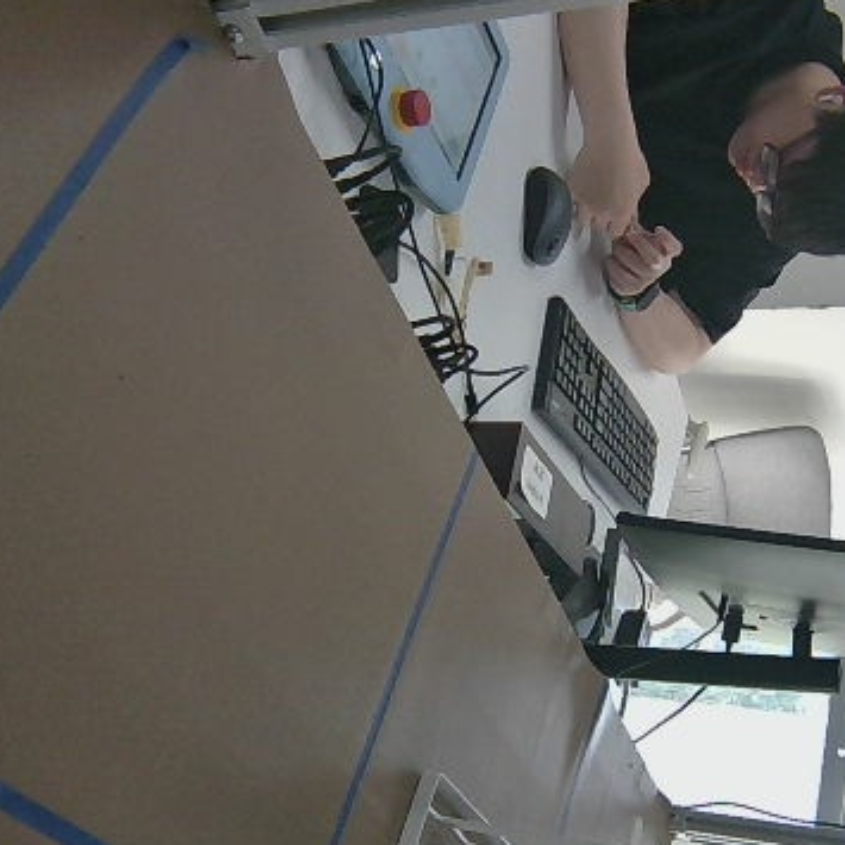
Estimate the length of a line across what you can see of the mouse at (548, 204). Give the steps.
Actual size ≈ 9.9 cm
Edge pixels: (548, 170), (548, 263)
Apparent size = 263 - 170 = 93 px
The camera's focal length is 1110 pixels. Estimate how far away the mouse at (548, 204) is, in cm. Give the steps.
Distance = focal length * actual size / apparent size = 1110 * 9.9 / 93 = 118.2 cm
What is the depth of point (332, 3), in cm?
54.0
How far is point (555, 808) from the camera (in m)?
1.086
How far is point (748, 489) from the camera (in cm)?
263.3
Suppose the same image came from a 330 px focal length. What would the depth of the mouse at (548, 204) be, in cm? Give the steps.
Distance = focal length * actual size / apparent size = 330 * 9.9 / 93 = 35.1 cm
